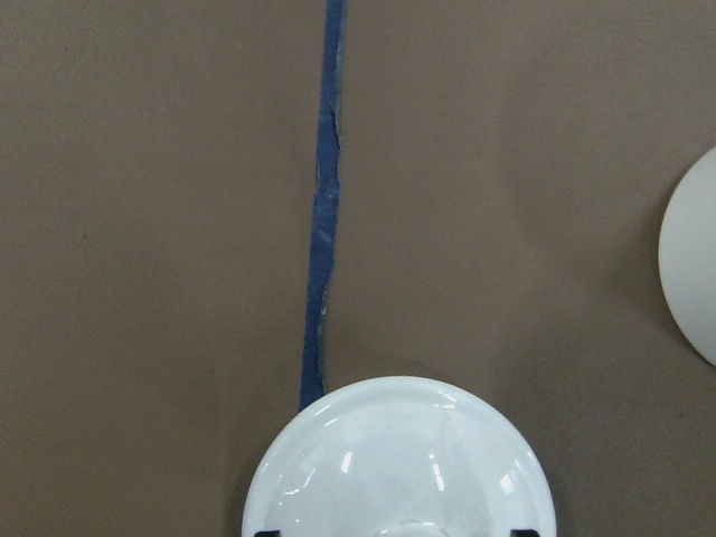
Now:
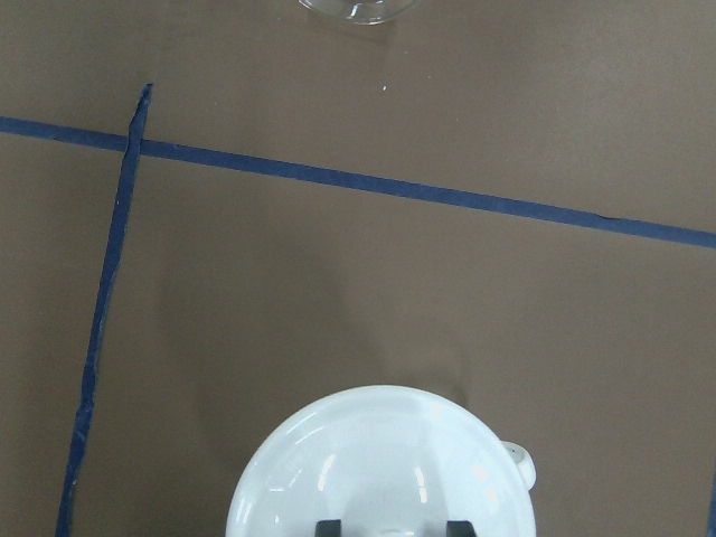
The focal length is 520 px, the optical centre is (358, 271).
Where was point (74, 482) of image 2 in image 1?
[322, 312]
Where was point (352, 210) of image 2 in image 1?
out of view
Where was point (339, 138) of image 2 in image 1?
out of view
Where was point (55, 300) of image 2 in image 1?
[259, 20]
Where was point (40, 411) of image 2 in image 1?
[255, 201]
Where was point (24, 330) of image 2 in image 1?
[213, 72]
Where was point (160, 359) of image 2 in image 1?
[439, 103]
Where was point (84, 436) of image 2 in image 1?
[330, 236]
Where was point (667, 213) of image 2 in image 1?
out of view
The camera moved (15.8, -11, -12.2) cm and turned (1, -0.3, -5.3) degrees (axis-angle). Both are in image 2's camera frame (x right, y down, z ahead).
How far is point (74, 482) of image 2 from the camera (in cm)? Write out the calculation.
In image 1: (322, 312)
Lens distortion: small
Without the rotation = (322, 312) rotated by (-1, 0.3, 5.3) degrees = (321, 318)
Shift in x = 321 − 74 = 247 px
Pixels from centre = 321 − 358 = -37 px
Depth = (focal length × move right − pixels from centre × move ahead) / shift = (520 × 15.8 − (-37) × (-12.2)) / 247 = (8216 − 451.4) / 247 = 7764.6 / 247 = 31.4 cm
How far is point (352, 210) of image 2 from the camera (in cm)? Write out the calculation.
In image 1: out of view, so can't triangulate
Estimated depth ≈ 32.5 cm
